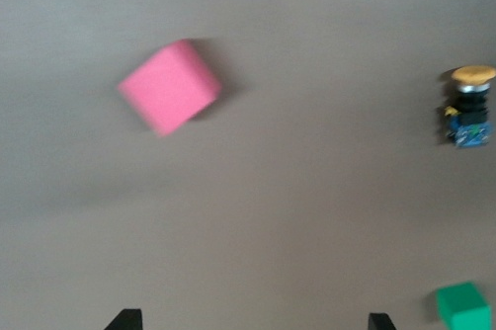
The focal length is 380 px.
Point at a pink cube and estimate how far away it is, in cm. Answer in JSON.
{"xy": [172, 86], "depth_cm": 33.5}
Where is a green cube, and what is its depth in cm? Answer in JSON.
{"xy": [464, 308], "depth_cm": 48.8}
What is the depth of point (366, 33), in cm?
37.6
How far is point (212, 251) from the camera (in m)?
0.482
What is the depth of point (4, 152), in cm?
41.6
